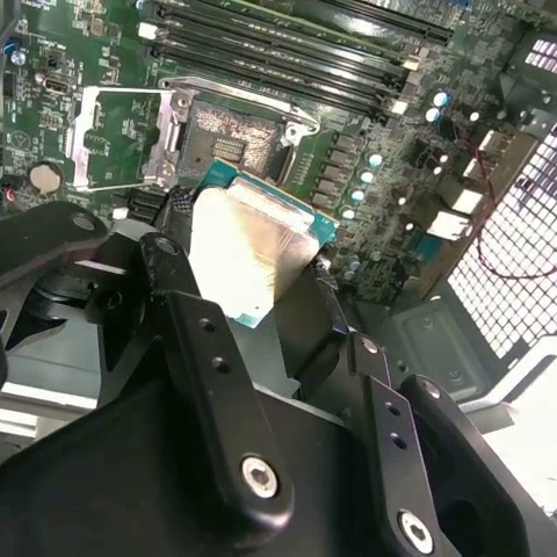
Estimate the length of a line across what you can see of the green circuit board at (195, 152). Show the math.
Real size: about 29.9 cm
Opposite edges: (5, 152), (465, 152)
Size in the image = 465 - 5 = 460 px
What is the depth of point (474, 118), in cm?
27.1
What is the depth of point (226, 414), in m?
0.069
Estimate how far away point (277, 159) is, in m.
0.299
